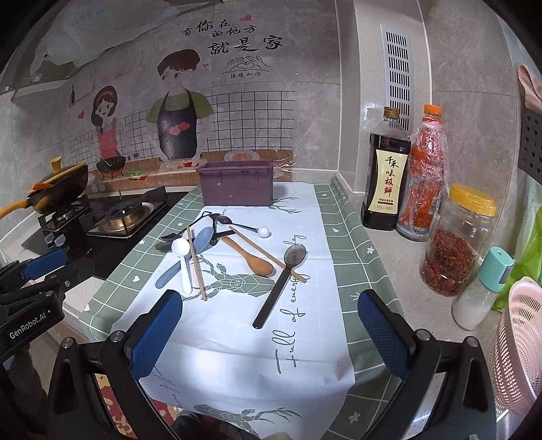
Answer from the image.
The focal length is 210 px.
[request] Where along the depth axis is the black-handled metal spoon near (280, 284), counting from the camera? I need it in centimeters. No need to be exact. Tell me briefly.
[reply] 29 cm, roughly.
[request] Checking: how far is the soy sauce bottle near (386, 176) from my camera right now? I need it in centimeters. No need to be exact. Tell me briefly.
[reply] 36 cm or so.
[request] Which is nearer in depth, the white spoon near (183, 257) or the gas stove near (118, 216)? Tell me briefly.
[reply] That's the white spoon.
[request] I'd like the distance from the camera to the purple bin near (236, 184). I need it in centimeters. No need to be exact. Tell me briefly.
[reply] Roughly 50 cm.
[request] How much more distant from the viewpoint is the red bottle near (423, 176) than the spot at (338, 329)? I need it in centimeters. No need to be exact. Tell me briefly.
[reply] Just about 9 cm.
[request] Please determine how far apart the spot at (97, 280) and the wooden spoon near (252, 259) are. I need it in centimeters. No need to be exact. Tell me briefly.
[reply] roughly 30 cm
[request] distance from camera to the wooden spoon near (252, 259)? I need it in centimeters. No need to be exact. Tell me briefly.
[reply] Approximately 34 cm.
